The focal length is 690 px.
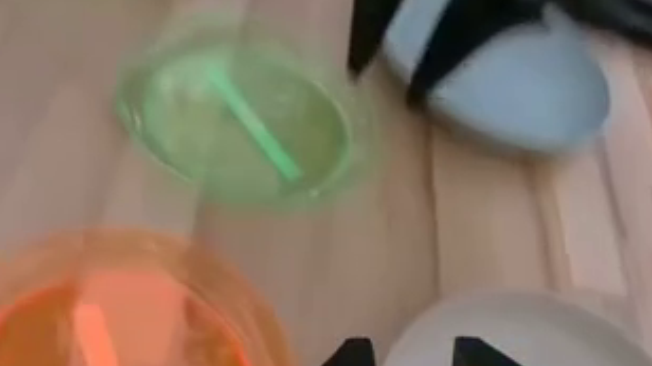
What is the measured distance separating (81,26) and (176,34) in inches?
2.21

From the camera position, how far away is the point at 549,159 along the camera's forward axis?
484mm

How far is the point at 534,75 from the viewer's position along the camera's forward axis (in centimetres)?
53.5

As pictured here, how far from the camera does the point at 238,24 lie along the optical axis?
47.0cm

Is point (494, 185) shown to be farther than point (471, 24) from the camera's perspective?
Yes

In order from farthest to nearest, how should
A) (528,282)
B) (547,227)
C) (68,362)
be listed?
(547,227) → (528,282) → (68,362)

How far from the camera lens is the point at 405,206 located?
41.0cm

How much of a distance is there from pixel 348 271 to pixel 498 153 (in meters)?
0.165

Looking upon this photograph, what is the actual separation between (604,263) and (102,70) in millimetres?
331

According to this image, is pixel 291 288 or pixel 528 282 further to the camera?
pixel 528 282

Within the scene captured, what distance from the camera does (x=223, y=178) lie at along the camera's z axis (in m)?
0.380

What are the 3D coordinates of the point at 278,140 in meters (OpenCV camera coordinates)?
(-0.028, -0.024, 0.412)

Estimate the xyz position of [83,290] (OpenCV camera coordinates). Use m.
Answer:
(-0.109, 0.049, 0.311)

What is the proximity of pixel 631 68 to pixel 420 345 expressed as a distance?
0.397m

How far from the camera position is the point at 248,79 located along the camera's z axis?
0.438 m

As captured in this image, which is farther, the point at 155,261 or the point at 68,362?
the point at 155,261

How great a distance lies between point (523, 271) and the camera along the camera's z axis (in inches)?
15.98

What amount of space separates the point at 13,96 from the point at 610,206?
38.4 centimetres

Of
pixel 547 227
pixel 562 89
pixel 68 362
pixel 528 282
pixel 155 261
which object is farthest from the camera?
pixel 562 89

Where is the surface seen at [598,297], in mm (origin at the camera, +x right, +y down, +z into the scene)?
(169, 71, 412)

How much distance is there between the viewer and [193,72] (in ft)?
1.399

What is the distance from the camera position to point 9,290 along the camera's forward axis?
0.300 metres

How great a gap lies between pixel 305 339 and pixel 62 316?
111 millimetres
